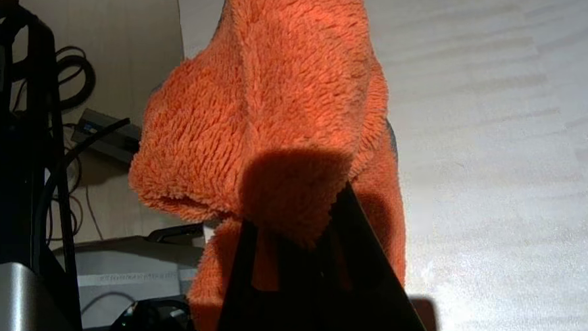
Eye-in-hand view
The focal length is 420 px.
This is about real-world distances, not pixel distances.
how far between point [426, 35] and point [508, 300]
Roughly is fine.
~14 cm
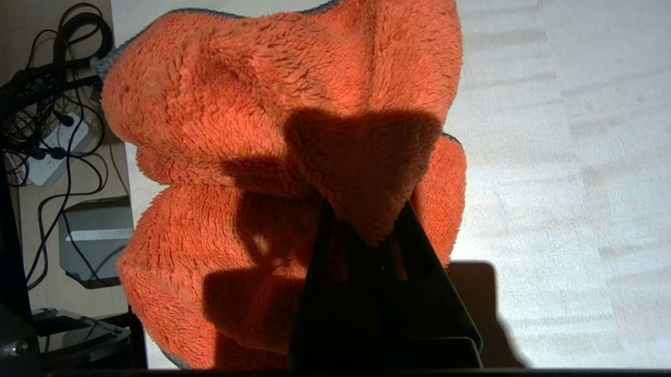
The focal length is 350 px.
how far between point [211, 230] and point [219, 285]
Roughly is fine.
~2 cm
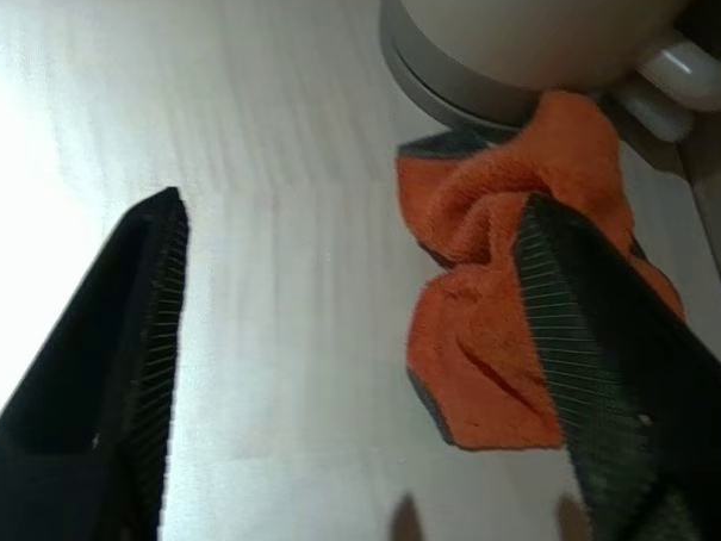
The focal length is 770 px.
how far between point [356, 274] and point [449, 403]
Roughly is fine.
~8 cm
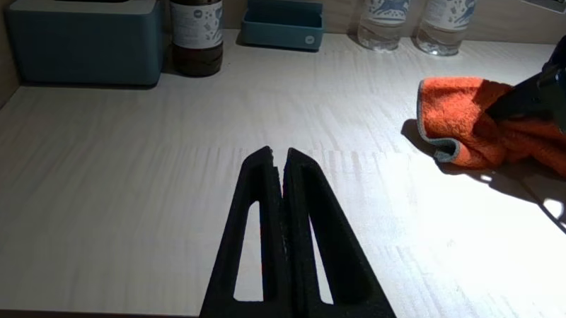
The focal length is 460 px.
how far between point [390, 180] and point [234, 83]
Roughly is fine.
~22 cm
